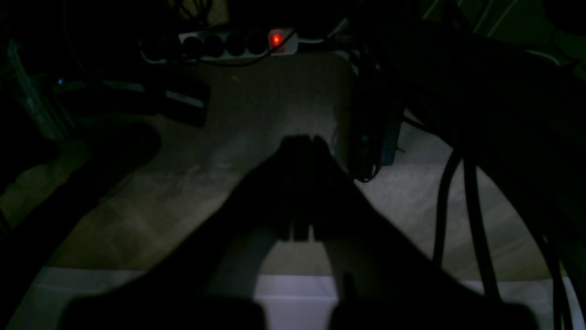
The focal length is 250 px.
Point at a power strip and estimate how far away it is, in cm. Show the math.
Pixel: (238, 43)
Edges: (178, 48), (299, 39)
Size in the image = √((299 - 178)² + (48 - 39)²) = 121 px
Physical size ≈ 20.8 cm
Depth = focal length × physical size / size in the image = 250 × 20.8 / 121 = 43.0 cm
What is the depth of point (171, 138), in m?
0.689
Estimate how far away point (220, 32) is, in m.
0.413
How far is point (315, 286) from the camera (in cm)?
98.0
